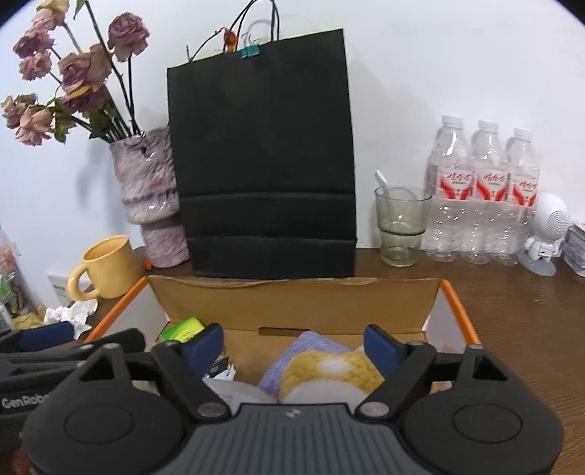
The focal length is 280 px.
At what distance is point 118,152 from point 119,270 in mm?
193

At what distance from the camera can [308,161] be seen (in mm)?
325

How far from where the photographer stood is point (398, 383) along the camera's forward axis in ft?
0.206

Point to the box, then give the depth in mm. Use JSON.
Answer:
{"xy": [294, 300], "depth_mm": 274}

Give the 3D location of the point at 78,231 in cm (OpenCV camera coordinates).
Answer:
(-66.5, -3.6, 67.2)

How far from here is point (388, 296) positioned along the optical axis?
0.837ft

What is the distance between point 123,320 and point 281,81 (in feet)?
1.065

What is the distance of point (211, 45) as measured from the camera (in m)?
0.360

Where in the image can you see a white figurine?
(547,233)

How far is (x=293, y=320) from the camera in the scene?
28.6 centimetres

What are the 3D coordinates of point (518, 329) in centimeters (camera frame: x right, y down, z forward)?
(27.9, 10.4, 24.1)

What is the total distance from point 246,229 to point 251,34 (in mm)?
326

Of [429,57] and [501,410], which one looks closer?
[501,410]

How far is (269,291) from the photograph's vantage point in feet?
0.901

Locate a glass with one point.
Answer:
(402, 225)

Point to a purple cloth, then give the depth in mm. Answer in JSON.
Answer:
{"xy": [309, 342], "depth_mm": 263}

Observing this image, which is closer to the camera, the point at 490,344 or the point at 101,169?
the point at 490,344

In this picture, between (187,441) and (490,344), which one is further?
(490,344)

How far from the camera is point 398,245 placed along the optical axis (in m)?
0.387

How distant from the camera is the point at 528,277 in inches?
12.89

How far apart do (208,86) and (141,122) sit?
0.248 meters
